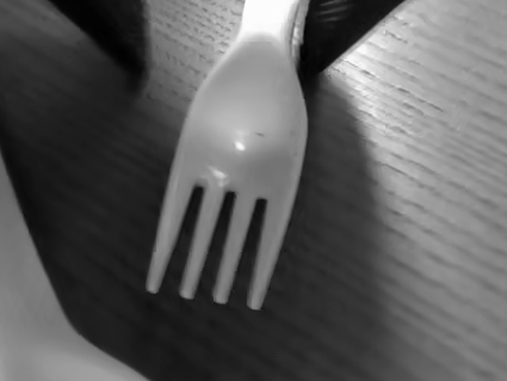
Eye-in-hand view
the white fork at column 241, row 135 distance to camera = 78 mm
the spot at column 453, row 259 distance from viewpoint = 76 mm
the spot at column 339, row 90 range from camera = 91 mm
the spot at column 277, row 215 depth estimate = 75 mm
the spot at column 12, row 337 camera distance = 63 mm
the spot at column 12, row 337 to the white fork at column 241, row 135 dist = 55 mm
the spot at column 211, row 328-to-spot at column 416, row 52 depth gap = 32 mm
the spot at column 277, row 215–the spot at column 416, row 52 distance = 58 mm
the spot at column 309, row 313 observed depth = 69 mm
